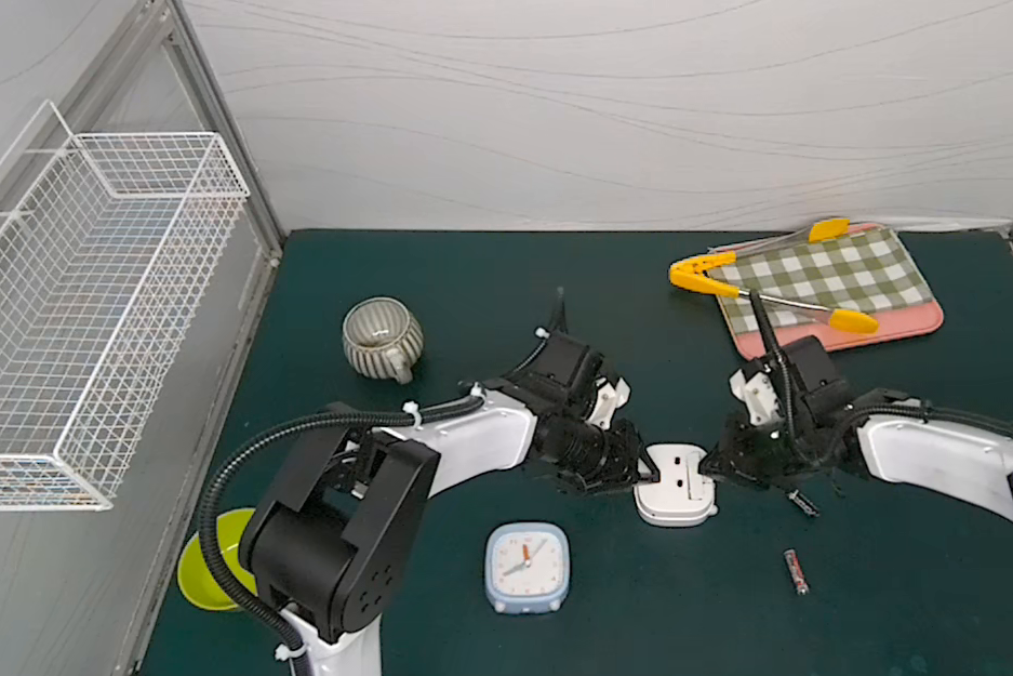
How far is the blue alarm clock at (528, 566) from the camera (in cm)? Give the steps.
Opposite edges: (484, 566), (572, 566)
True size ≈ 9.6 cm
Apparent size = 572 - 484 = 88 px
Focal length ≈ 790 px
Distance = focal length · true size / apparent size = 790 · 9.6 / 88 = 86.2 cm
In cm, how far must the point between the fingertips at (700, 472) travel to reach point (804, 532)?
14.6
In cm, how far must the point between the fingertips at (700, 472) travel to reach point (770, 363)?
20.8
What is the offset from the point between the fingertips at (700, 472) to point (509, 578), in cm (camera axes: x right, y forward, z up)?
-21.3, -8.2, -9.7
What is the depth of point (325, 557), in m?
0.499
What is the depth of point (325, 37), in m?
1.014
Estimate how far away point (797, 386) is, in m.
0.770
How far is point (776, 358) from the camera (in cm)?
78.1
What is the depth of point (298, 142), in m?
1.134
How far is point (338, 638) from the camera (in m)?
0.512
